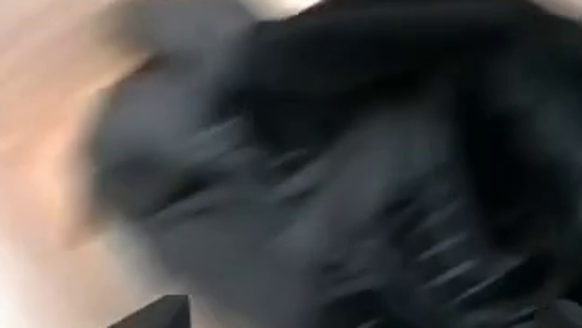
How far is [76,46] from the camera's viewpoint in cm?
31.2

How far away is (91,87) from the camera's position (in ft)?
1.15

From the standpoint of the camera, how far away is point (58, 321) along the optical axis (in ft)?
1.10

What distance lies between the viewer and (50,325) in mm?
334

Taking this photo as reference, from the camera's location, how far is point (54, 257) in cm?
34.8

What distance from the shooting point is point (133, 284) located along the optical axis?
35.0 cm

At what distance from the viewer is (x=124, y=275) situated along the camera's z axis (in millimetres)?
352

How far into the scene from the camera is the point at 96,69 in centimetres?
34.0

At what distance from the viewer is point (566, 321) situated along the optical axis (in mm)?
91
